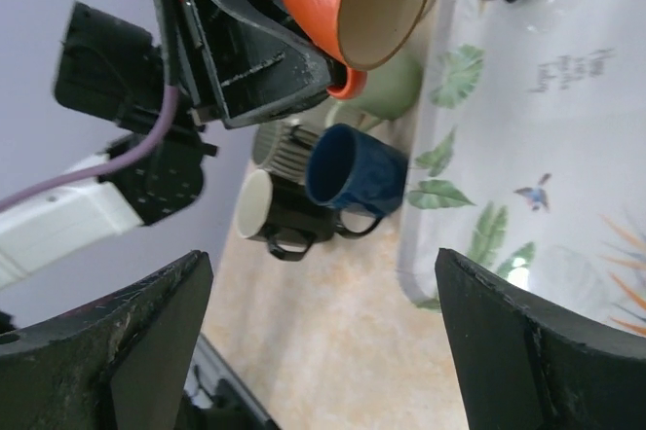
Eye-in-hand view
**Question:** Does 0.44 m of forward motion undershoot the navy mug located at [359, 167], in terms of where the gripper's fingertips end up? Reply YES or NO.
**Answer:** NO

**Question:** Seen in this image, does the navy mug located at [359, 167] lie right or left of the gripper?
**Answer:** right

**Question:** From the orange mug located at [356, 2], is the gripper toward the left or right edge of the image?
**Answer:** left

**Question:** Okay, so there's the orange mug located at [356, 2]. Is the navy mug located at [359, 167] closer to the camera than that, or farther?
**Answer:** farther

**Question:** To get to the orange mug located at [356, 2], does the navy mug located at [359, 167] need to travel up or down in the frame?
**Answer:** up

